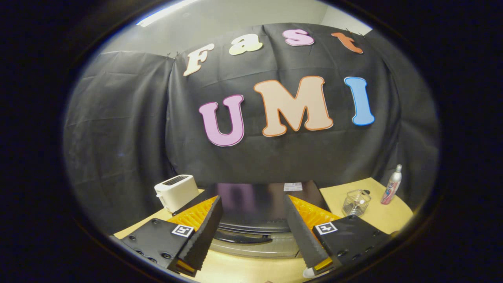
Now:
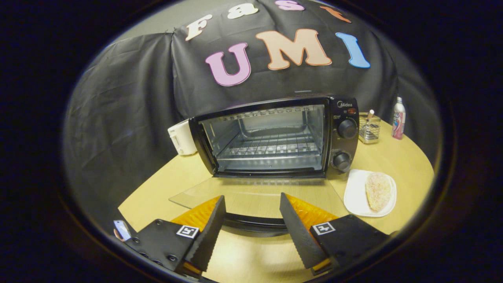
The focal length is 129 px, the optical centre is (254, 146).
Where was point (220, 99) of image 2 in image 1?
[210, 158]
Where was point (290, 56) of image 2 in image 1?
[288, 119]
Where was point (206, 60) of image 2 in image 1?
[200, 110]
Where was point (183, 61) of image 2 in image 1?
[178, 102]
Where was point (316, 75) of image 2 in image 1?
[313, 142]
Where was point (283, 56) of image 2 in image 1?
[281, 119]
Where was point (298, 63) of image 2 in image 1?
[296, 128]
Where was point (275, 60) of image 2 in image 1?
[271, 124]
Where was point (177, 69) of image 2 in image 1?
[170, 110]
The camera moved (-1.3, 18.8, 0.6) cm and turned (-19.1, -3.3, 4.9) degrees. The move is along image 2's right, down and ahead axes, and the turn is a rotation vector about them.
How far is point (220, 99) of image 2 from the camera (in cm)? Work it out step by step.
Same point in image 1: (210, 158)
Lens distortion: too large to triangulate
Depth ≈ 74.1 cm
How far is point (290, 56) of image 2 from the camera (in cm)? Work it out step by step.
Same point in image 1: (288, 119)
Lens distortion: too large to triangulate
Depth ≈ 48.3 cm
